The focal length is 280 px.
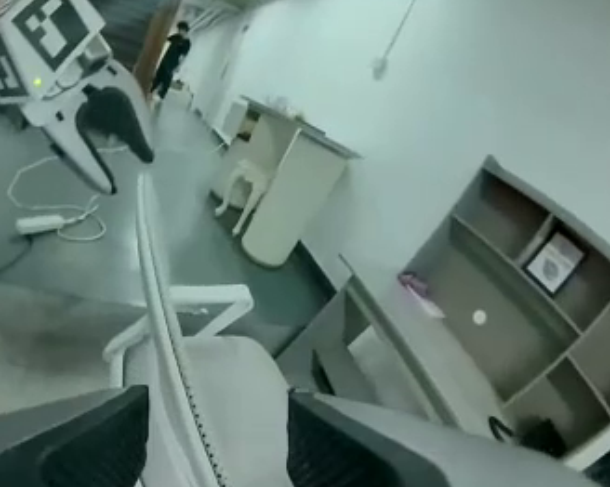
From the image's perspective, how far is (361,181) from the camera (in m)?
1.681

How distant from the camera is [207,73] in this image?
5075 millimetres

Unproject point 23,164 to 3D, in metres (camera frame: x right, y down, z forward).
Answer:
(-1.477, -0.457, 0.984)

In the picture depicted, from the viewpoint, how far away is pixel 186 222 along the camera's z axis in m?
1.534

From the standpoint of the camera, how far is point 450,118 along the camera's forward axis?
1.311 meters

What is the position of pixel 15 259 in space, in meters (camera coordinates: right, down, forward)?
(-0.970, 0.054, 0.626)

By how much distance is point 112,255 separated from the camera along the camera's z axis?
3.075 ft

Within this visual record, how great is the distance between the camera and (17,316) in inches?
24.13

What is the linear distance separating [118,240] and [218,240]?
1.993 feet

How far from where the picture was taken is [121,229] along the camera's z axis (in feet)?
3.565

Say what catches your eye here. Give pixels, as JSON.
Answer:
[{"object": "rail", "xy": [160, 326]}]

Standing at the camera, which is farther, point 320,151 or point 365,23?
point 365,23

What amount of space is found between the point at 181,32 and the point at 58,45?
6.177 metres

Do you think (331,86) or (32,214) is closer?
(32,214)

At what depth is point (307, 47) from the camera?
2.423 meters

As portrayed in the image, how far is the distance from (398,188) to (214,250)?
1.021 meters

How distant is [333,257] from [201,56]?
233.63 inches

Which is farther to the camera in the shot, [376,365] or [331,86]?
[331,86]
